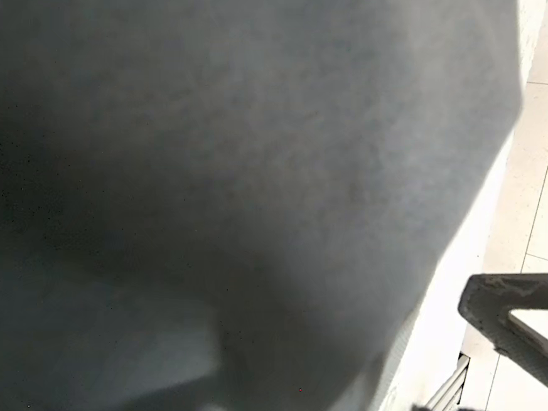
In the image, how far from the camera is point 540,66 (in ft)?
2.019

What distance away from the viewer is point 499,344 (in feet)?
0.459

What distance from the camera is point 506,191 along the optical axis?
0.650 metres

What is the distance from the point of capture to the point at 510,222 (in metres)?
0.654
